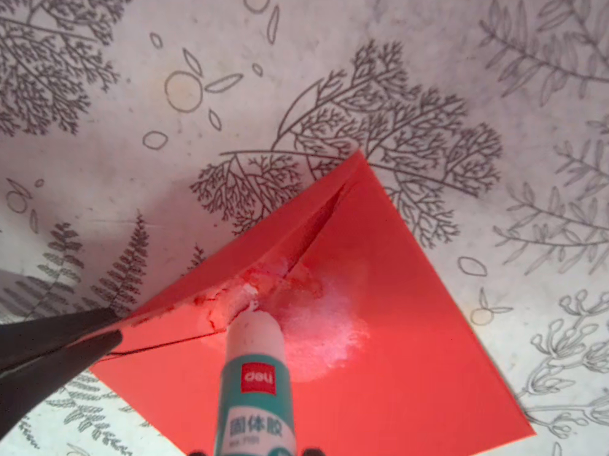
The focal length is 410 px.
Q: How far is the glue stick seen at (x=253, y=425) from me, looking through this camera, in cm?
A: 8.2
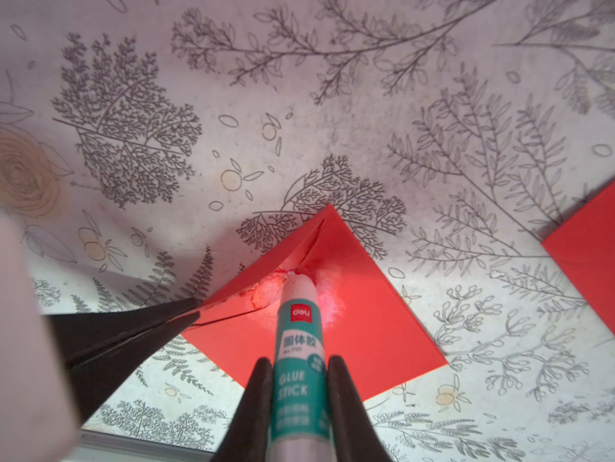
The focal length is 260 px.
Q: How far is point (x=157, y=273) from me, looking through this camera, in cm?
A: 12.9
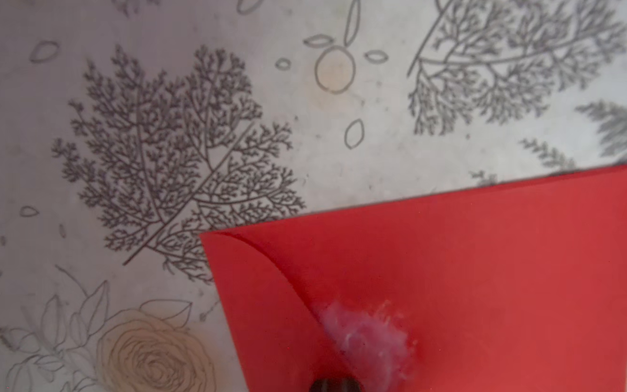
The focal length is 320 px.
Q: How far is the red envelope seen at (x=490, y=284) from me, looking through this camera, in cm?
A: 7.3
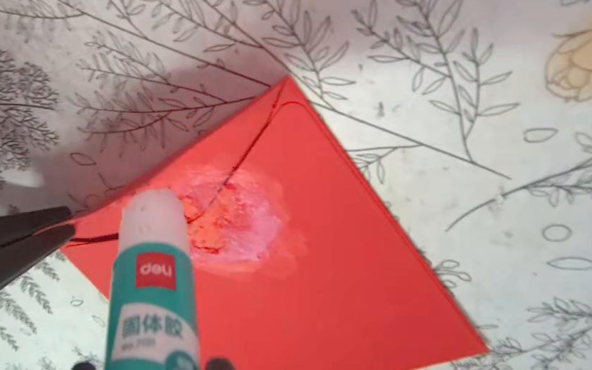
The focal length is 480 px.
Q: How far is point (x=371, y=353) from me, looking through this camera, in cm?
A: 22.0
